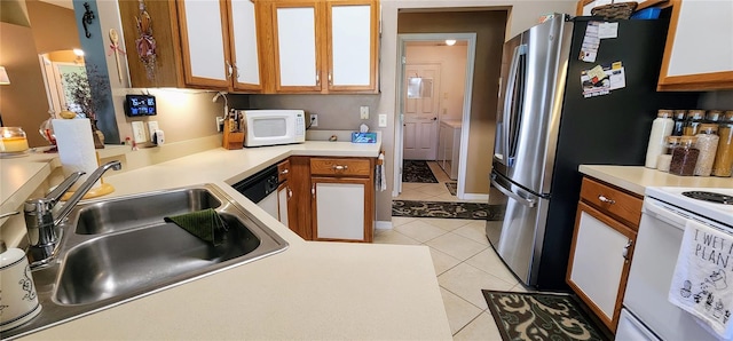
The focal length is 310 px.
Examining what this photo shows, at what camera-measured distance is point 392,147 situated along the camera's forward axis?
2.86 m

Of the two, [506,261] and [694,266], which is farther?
[506,261]

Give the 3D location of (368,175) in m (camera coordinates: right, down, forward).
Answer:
(0.01, 0.04, 2.35)

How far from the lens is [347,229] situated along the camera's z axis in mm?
2477

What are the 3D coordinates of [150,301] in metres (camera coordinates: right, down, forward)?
(-0.42, 0.25, 0.59)

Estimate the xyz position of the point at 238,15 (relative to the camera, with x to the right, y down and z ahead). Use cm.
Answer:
(-88, -107, 211)

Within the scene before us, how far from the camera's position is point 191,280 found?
25.8 inches

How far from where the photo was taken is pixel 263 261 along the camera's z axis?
74 cm

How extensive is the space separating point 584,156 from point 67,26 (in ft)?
9.49

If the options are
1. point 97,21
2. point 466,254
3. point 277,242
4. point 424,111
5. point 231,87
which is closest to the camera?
point 277,242

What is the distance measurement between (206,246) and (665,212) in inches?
69.8

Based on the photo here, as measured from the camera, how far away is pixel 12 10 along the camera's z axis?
1461 millimetres

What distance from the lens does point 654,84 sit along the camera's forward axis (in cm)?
172

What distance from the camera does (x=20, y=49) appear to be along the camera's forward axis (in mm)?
1551

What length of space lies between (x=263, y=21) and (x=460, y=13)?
2334mm

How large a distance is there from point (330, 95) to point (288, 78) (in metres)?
0.44

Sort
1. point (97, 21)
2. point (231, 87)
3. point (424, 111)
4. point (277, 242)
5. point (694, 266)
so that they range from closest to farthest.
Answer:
point (277, 242), point (694, 266), point (97, 21), point (231, 87), point (424, 111)

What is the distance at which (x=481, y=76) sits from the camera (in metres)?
3.63

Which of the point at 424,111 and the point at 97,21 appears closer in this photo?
the point at 97,21

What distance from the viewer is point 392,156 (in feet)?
9.63

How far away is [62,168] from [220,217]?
30.6 inches

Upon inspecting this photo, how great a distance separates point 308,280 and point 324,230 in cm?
187

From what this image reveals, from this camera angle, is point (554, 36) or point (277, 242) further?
point (554, 36)
